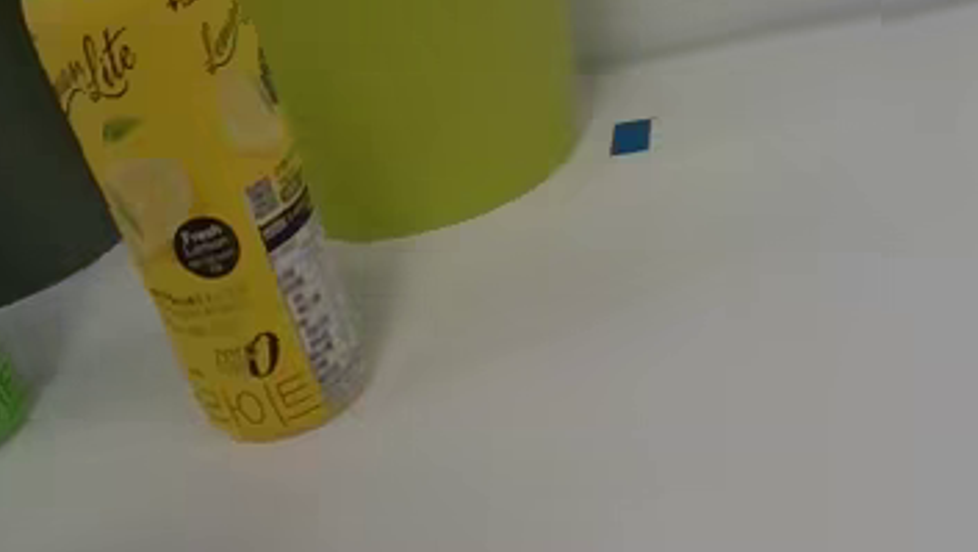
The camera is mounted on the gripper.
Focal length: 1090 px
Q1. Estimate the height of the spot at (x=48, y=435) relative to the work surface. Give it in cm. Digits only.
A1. 0.0

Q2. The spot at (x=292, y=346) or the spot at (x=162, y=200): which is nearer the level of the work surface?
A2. spot at (x=292, y=346)

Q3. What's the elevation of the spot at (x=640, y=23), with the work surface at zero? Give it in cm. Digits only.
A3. 1.9

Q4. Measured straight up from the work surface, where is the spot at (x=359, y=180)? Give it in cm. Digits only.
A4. 3.1

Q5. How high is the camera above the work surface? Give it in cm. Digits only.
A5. 21.7

